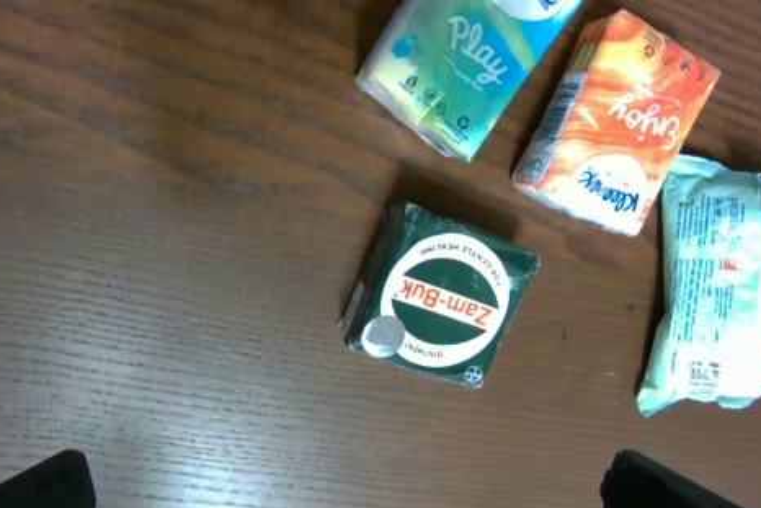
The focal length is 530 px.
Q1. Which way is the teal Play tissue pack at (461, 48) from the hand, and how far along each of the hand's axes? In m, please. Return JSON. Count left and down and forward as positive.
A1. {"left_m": -0.041, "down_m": -0.069, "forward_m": 0.129}

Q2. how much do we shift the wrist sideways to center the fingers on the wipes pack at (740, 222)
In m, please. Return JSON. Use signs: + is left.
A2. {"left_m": -0.173}

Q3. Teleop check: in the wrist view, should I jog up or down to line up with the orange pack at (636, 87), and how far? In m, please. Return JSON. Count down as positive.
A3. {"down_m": -0.055}

